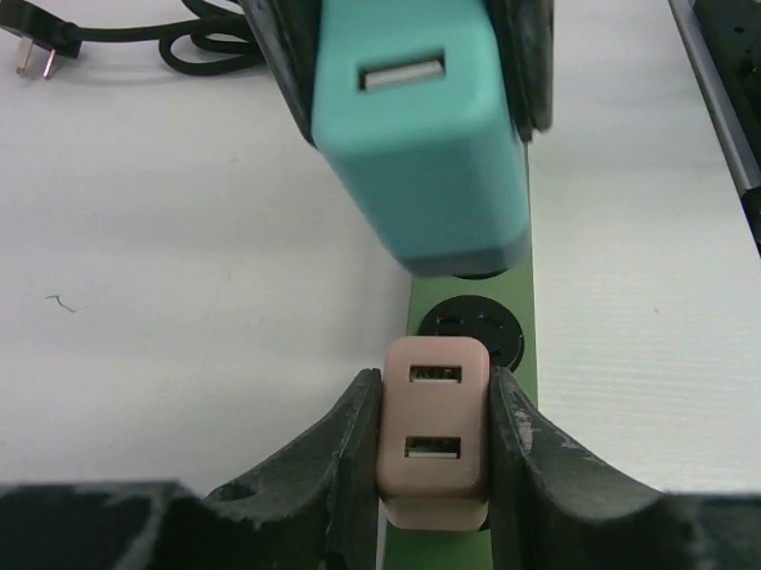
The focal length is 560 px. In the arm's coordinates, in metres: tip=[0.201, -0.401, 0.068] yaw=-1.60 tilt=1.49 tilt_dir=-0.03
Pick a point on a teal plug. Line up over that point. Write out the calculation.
Teal plug: pixel (417, 142)
Going straight down, the gripper lands at: (436, 379)
Gap right in the image: about 0.004 m
Gap up in the image: about -0.012 m (measured parallel to the ground, though from here the point appears above the landing spot)
Image right, in the arm's axes = (cos(yaw), sin(yaw)) = (cos(-1.60), sin(-1.60)) = (-0.029, -1.000)
Image up, in the arm's axes = (-sin(yaw), cos(yaw)) = (1.000, -0.029)
Move = gap right * image right + gap up * image up = 0.004 * (-0.029, -1.000) + (-0.012) * (1.000, -0.029) = (-0.012, -0.004) m
Target = tip + move = (0.201, -0.401) + (-0.012, -0.004) = (0.189, -0.405) m
Length of the move = sqrt((-0.012)^2 + (-0.004)^2) = 0.013 m
Lined up before the move (within 0.02 m)? 0.013 < 0.02, so yes
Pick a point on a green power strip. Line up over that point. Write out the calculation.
Green power strip: pixel (437, 562)
Going straight down, the gripper lands at: (436, 379)
Gap right in the image: about -0.002 m
Gap up in the image: about -0.040 m
Image right, in the arm's axes = (cos(yaw), sin(yaw)) = (cos(-1.60), sin(-1.60)) = (-0.029, -1.000)
Image up, in the arm's axes = (-sin(yaw), cos(yaw)) = (1.000, -0.029)
Move = gap right * image right + gap up * image up = -0.002 * (-0.029, -1.000) + (-0.040) * (1.000, -0.029) = (-0.040, 0.003) m
Target = tip + move = (0.201, -0.401) + (-0.040, 0.003) = (0.161, -0.398) m
Length of the move = sqrt((-0.040)^2 + 0.003^2) = 0.040 m
Lined up before the move (within 0.02 m)? 0.040 >= 0.02, so no
